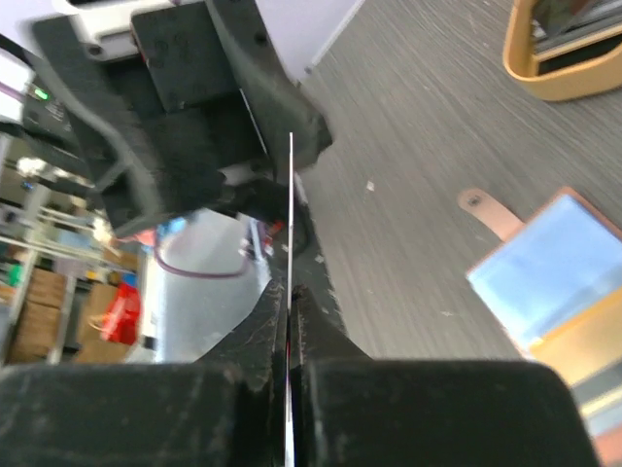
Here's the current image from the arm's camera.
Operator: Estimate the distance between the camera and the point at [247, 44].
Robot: 18.9 cm
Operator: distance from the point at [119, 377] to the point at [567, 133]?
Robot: 38.8 cm
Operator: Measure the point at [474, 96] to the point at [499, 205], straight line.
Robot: 12.9 cm
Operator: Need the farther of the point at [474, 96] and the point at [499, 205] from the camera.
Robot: the point at [474, 96]
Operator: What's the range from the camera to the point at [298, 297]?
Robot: 12.4 cm
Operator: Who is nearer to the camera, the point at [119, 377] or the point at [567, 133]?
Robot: the point at [119, 377]
